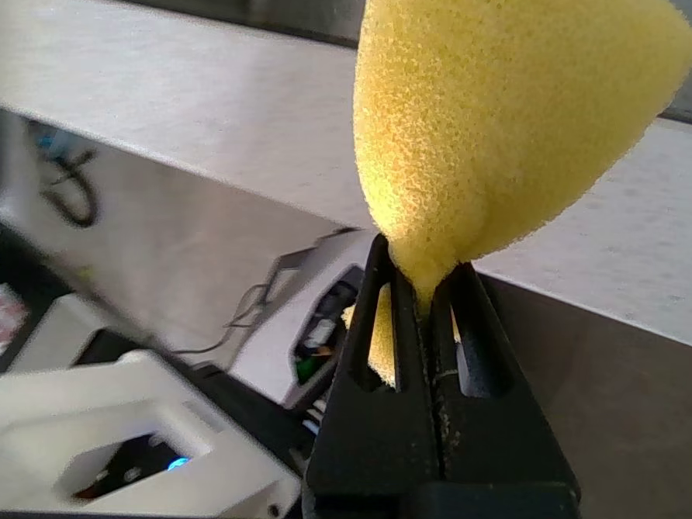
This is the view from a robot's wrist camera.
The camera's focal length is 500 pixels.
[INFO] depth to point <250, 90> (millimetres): 329
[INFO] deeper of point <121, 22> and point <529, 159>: point <121, 22>
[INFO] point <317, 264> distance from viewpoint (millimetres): 1129
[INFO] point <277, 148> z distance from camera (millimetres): 326
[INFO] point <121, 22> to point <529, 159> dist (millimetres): 378
